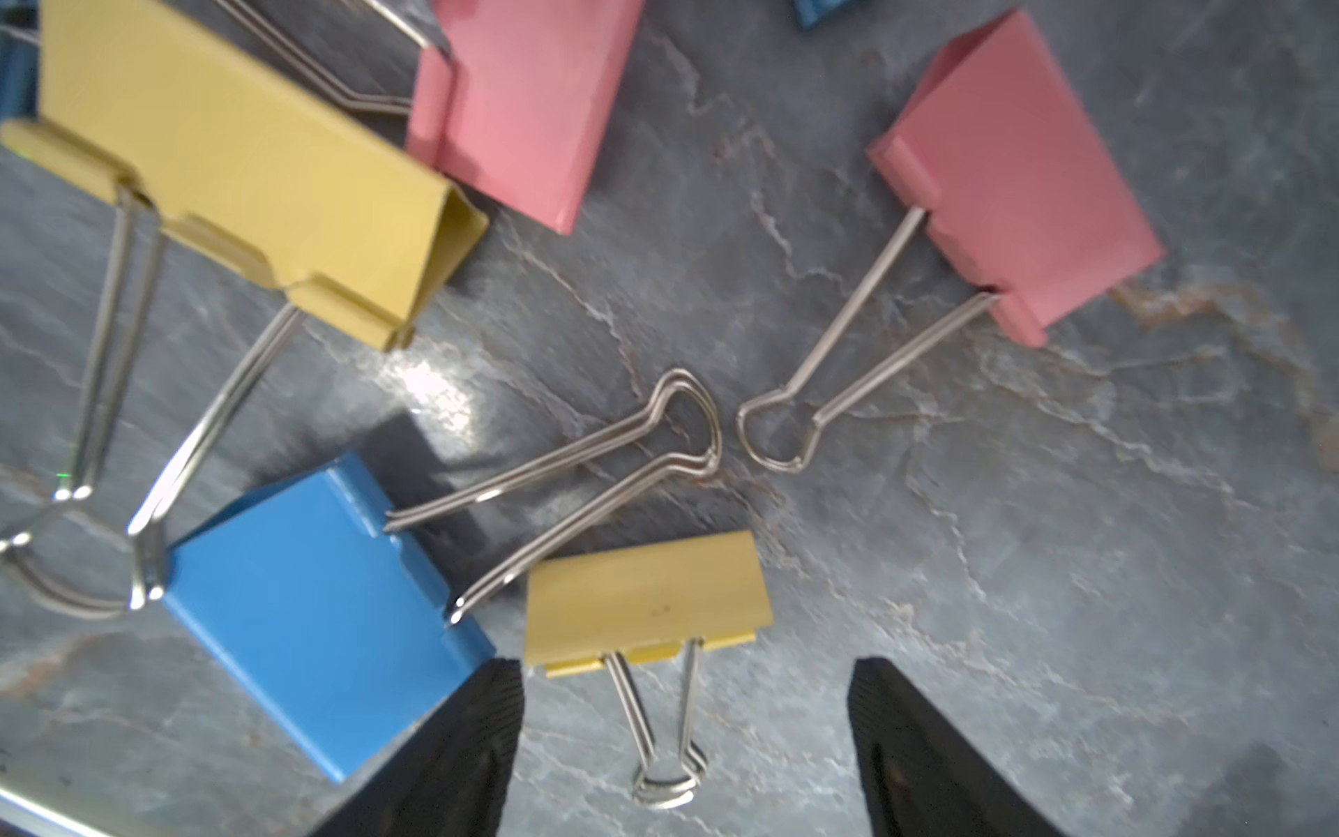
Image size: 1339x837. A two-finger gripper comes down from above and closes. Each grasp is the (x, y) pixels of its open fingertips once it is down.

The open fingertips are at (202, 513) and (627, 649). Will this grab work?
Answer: No

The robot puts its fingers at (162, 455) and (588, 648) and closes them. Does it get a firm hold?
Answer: No

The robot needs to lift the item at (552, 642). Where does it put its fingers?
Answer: [[288, 379], [454, 723]]

